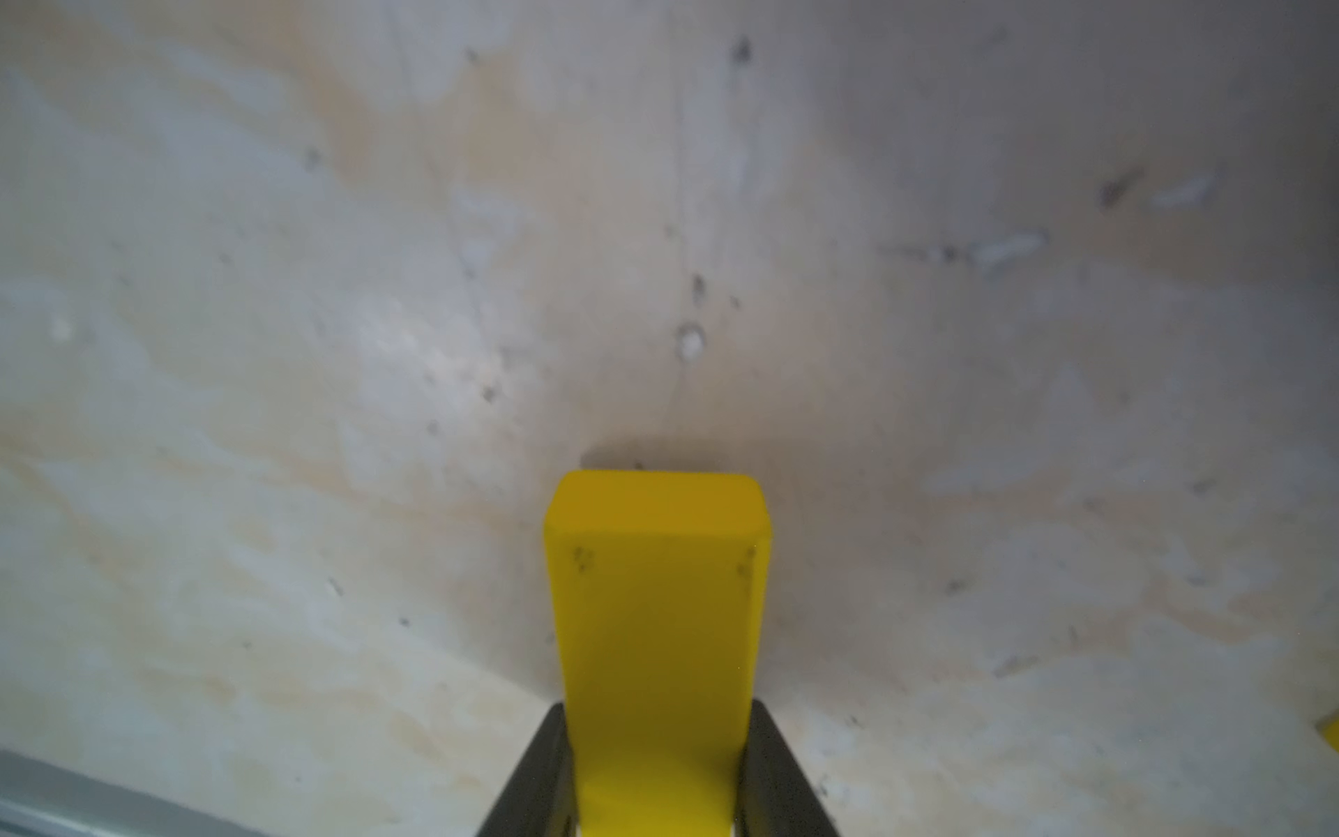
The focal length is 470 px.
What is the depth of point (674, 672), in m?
0.069
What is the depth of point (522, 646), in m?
0.089
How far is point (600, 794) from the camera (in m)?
0.080
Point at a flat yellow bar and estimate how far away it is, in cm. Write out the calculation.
Position in the image: (655, 617)
Endpoints: (558, 653), (757, 653)
Size in the image = 757 - 558 = 199 px
Real size: about 2.9 cm
Distance from the camera = focal length * real size / size in the image = 470 * 2.9 / 199 = 6.8 cm
